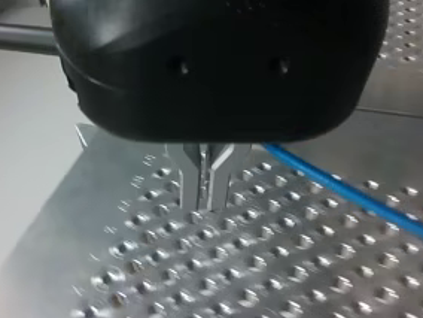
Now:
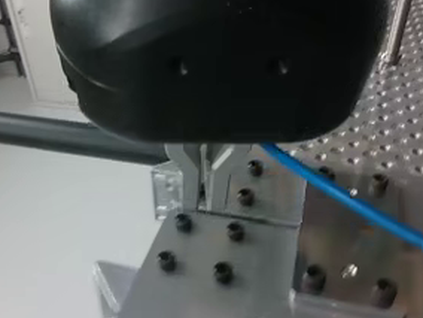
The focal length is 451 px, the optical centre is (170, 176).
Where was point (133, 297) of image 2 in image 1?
[92, 139]
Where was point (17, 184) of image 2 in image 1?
[42, 109]
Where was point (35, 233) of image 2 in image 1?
[59, 153]
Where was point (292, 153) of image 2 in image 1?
hidden
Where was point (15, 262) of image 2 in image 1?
[43, 177]
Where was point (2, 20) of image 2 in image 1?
out of view
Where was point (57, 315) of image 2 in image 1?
hidden
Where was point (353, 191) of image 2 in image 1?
hidden
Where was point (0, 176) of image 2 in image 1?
[27, 102]
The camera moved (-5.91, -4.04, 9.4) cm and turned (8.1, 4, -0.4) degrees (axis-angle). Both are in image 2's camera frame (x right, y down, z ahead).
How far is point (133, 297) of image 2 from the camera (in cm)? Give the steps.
In image 1: (92, 139)
Lens distortion: small
With the camera's turn undone = (92, 139) rotated by (-8.1, -4, 0.4) degrees = (59, 202)
Shift in y = 202 - 297 = -95 px
Pixels from centre = 202 - 176 = 26 px
Depth = (focal length * move down - pixels from centre * move ahead) / shift = (451 * (-4.04) - 26 * 9.4) / (-95) = (-1822.04 - 244.4) / (-95) = -2066.44 / (-95) = 21.8 cm
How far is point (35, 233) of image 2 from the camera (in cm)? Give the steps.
In image 1: (59, 153)
Lens distortion: small
With the camera's turn undone = (59, 153) rotated by (-8.1, -4, 0.4) degrees = (25, 216)
Shift in y = 216 - 233 = -17 px
Pixels from centre = 216 - 176 = 40 px
Depth = (focal length * move down - pixels from centre * move ahead) / shift = (451 * (-4.04) - 40 * 9.4) / (-17) = (-1822.04 - 376) / (-17) = -2198.04 / (-17) = 129.3 cm
